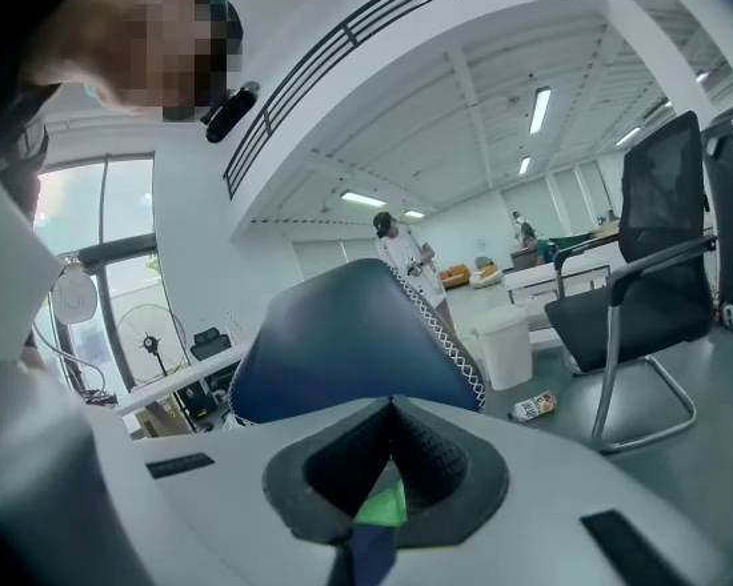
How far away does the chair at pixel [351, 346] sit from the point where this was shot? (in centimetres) 27.4 centimeters
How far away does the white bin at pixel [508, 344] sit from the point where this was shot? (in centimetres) 86.0 centimeters
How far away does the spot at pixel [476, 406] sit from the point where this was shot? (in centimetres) 17.7 centimeters
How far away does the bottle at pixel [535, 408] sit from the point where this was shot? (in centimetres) 61.5 centimeters
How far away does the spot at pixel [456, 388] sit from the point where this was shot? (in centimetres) 18.6 centimeters
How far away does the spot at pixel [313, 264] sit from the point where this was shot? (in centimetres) 467.1 centimeters
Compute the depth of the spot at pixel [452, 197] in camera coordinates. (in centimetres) 521.5 centimeters
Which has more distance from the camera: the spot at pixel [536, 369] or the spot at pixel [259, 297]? the spot at pixel [259, 297]
